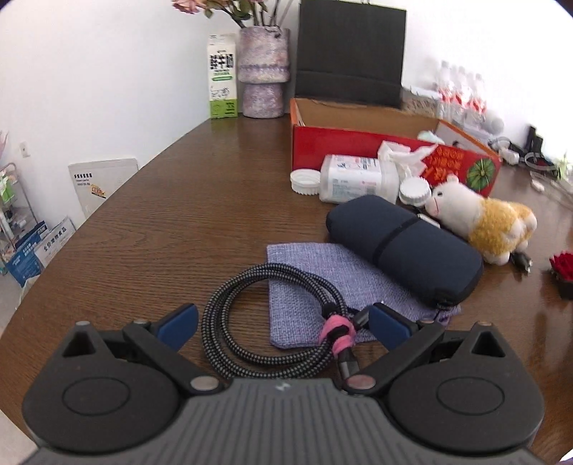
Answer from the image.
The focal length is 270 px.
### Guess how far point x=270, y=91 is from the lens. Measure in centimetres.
Roughly 58.2 centimetres.

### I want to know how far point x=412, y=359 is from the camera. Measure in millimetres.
Roughly 67 millimetres.

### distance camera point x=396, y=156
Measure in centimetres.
Roughly 29.0 centimetres.

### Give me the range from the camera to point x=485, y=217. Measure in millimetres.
Roughly 204 millimetres.

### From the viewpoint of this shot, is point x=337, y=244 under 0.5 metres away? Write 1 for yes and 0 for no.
1

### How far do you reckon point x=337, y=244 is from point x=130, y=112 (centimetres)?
Roughly 88.2 centimetres.

